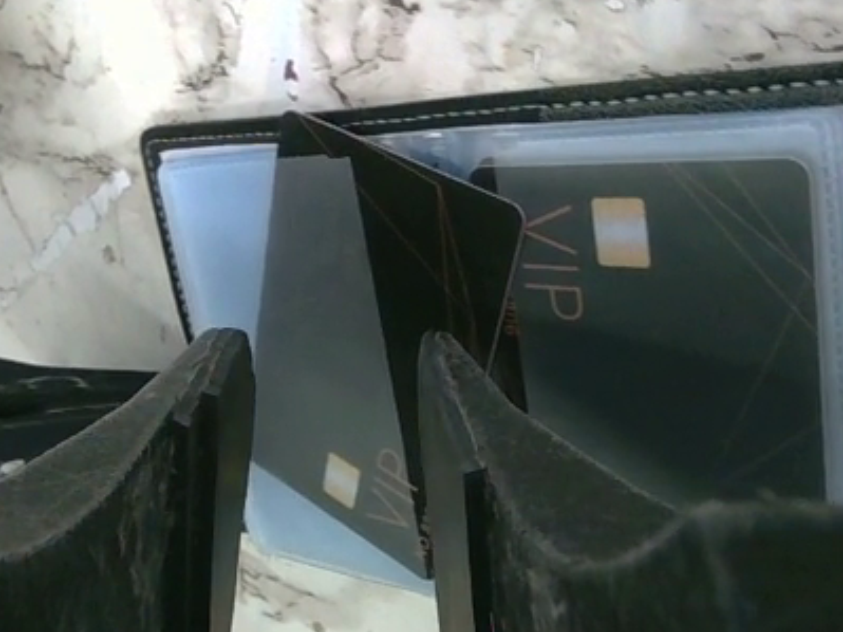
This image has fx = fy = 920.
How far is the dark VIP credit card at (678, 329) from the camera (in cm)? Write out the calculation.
Real size ≈ 4.9 cm
Endpoints: (512, 337), (816, 323)
Size in the image = √((816 − 512)² + (337 − 323)²) = 304 px
Distance = focal length × real size / size in the image = 920 × 4.9 / 304 = 14.8 cm
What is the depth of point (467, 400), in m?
0.109
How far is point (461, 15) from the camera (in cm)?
15.8
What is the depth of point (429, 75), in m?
0.165
